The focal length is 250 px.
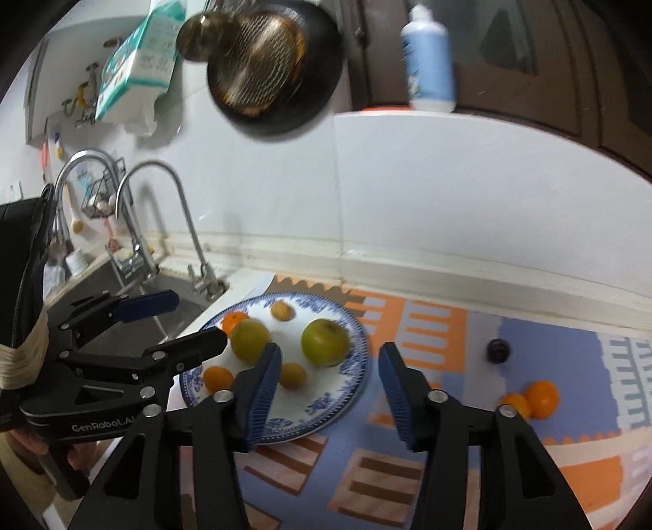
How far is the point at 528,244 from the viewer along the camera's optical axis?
25.4cm

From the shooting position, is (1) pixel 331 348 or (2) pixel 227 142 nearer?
(1) pixel 331 348

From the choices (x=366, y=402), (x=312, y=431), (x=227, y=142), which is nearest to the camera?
(x=312, y=431)

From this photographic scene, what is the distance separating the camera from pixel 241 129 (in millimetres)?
314

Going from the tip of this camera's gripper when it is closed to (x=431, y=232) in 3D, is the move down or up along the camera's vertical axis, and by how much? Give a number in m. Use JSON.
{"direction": "up", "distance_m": 0.100}

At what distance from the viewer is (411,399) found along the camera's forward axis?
78 millimetres

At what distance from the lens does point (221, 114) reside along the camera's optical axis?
0.302 metres

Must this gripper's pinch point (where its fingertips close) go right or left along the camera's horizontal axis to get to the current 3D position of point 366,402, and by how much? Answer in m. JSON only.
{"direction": "right", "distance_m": 0.034}

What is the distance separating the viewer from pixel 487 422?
0.208ft

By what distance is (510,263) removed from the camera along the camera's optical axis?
27.9 cm

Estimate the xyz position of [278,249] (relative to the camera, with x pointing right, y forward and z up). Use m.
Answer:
(-0.088, 0.417, 0.052)

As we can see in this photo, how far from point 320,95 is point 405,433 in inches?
12.95

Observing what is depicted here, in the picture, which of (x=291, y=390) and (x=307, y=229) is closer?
(x=291, y=390)

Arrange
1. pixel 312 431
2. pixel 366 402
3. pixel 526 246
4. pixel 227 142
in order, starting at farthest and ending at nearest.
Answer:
pixel 227 142 > pixel 526 246 > pixel 366 402 > pixel 312 431

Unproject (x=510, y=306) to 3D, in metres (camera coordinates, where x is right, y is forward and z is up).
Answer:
(0.258, 0.290, -0.037)

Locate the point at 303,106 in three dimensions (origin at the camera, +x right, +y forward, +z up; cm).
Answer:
(-3.3, 25.5, 21.5)

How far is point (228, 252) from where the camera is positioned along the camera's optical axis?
0.470m

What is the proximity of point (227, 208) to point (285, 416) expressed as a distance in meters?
0.373

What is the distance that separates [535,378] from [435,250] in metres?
0.213

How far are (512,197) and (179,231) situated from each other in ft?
2.182

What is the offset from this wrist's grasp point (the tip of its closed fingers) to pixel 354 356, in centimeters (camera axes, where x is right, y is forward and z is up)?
(2.5, 12.3, -4.3)

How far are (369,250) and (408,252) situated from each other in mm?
58

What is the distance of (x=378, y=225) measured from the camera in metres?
0.336

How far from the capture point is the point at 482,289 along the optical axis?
0.301 metres

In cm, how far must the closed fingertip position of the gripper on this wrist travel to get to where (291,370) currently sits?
11.8

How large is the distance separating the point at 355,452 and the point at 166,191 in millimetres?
618

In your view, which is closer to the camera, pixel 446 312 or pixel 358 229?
pixel 446 312
